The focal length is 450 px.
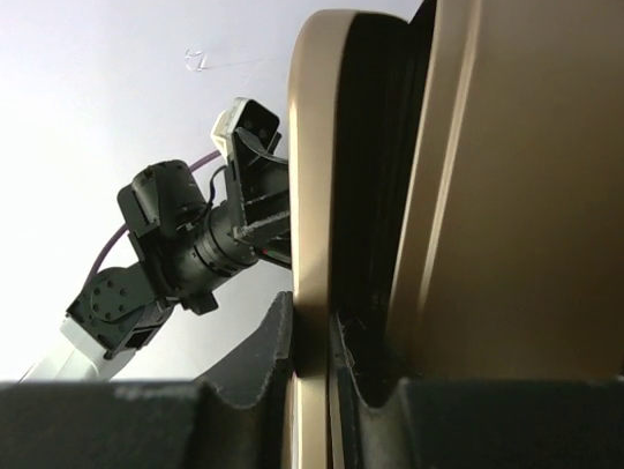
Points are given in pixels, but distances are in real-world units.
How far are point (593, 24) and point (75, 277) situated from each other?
643 millimetres

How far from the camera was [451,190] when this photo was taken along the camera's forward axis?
105 mm

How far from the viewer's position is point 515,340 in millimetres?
113

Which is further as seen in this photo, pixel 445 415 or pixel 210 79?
pixel 210 79

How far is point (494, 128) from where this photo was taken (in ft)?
0.326

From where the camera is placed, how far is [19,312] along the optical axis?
2.087 feet

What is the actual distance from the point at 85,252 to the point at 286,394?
577 mm

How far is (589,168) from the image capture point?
0.097m

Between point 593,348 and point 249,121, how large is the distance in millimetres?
345

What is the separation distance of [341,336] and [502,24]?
7.6cm

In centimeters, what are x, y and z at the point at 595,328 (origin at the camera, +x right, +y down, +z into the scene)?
(7.0, 2.3, 10.9)

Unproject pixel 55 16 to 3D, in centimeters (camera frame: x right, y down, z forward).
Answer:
(-28.8, -24.5, 51.2)

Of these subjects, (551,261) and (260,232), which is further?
(260,232)

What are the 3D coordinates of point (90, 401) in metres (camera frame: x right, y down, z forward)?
(-0.016, 0.012, 0.033)

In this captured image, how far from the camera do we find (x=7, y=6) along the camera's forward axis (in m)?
0.518

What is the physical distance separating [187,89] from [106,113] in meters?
0.106

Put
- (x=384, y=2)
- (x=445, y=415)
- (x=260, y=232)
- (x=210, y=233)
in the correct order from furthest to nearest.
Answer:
(x=384, y=2) → (x=210, y=233) → (x=260, y=232) → (x=445, y=415)

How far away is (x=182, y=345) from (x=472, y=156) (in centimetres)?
57.8

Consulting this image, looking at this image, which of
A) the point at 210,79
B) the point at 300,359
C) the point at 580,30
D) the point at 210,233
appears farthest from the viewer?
the point at 210,79

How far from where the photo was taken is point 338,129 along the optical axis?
0.368 feet

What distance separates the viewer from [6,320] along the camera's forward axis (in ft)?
2.110

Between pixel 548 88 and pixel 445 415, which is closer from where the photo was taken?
pixel 445 415

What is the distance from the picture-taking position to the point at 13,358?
26.03 inches
